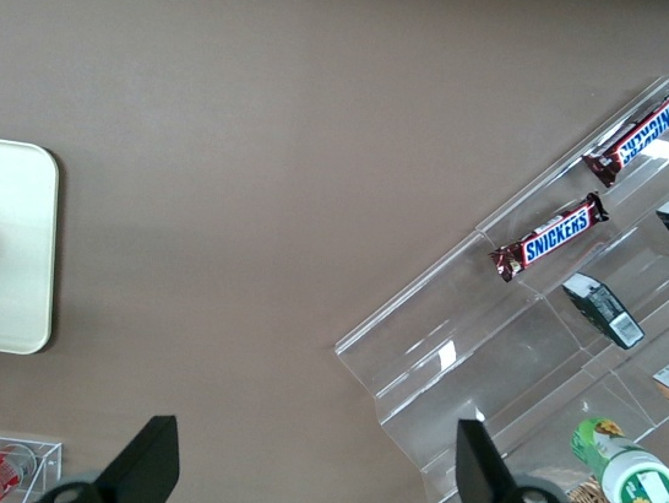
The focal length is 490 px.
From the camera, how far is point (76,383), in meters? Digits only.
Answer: 0.642
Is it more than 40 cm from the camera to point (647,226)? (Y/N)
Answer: Y.
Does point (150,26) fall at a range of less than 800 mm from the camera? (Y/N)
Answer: Y.
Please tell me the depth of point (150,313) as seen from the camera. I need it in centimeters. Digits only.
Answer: 62.5
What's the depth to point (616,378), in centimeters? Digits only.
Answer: 57.8
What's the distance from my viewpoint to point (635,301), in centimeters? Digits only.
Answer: 58.1
